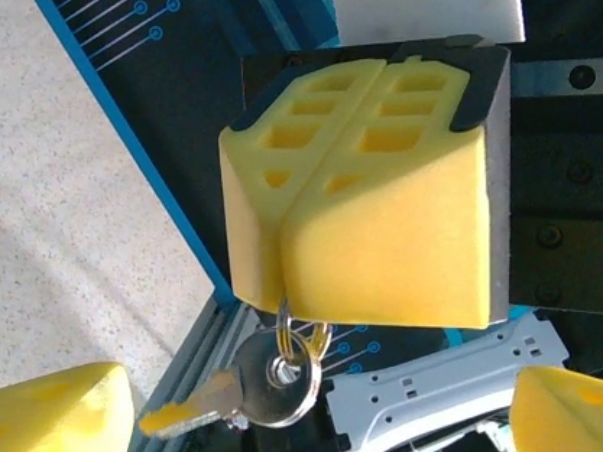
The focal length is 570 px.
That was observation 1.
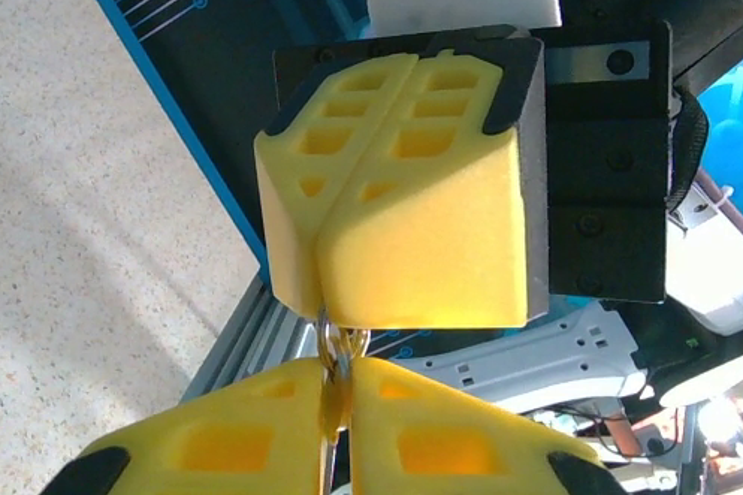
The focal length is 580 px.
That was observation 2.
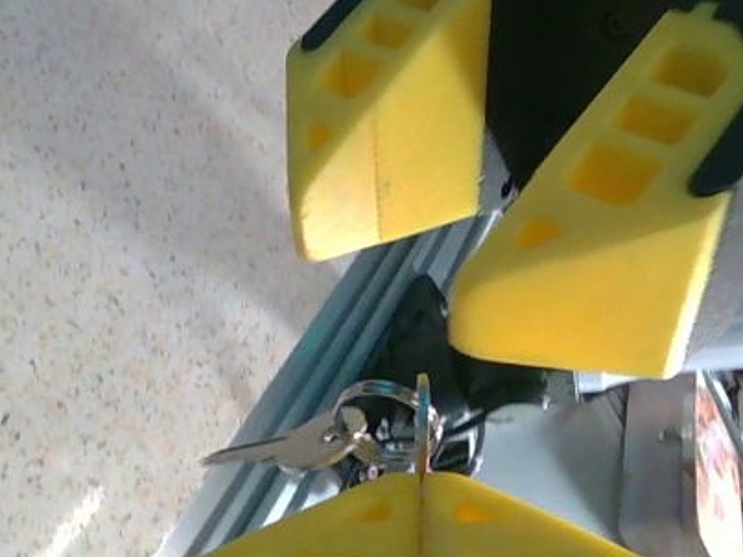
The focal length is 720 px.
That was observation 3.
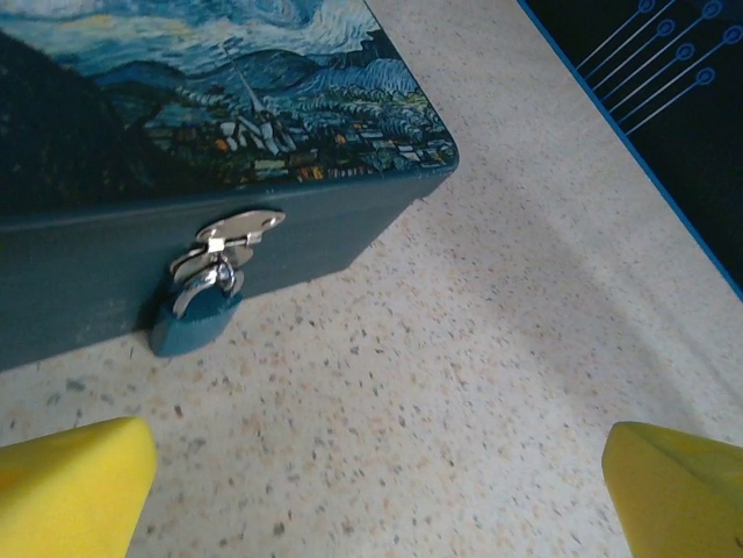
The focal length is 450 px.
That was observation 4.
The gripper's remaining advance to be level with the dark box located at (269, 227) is 0.040 metres.
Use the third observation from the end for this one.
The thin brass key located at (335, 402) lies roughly 0.008 metres from the fingertips.
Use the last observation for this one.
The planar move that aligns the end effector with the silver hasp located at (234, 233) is 0.035 metres to the left and 0.033 metres up.
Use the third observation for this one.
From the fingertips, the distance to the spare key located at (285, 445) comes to 0.349 metres.
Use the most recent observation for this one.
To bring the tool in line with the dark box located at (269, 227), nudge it left.
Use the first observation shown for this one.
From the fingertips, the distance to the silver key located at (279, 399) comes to 0.016 metres.
